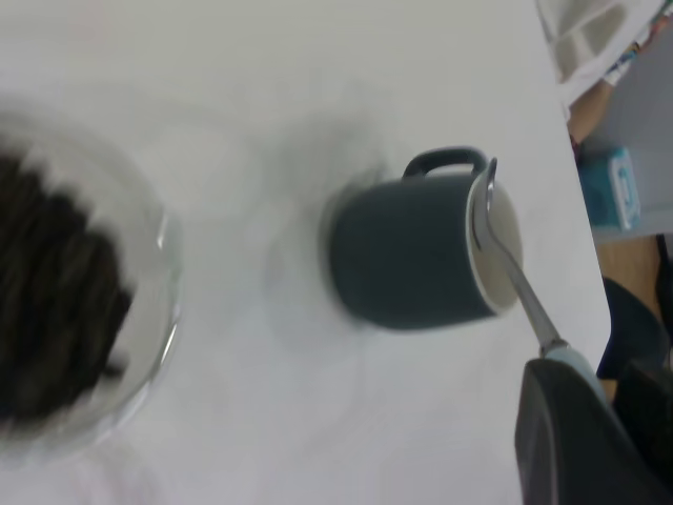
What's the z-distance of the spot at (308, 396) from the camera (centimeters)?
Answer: 34.4 centimeters
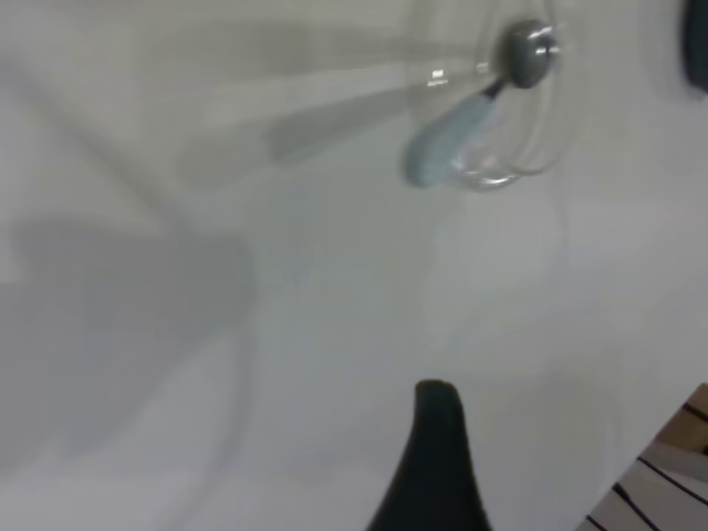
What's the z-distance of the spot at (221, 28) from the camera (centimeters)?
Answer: 18.5 centimeters
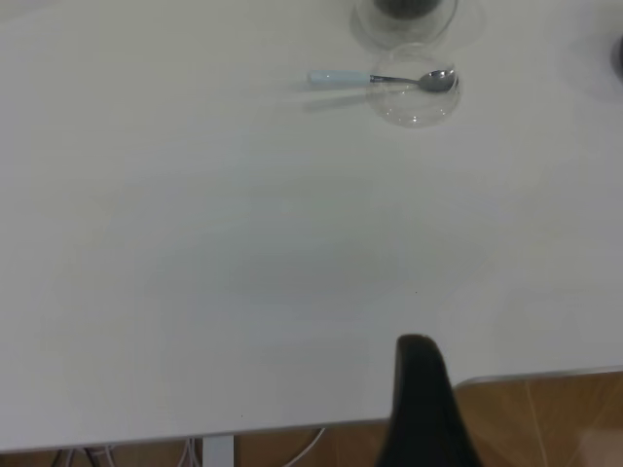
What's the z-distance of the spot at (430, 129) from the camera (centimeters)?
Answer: 55.3 centimeters
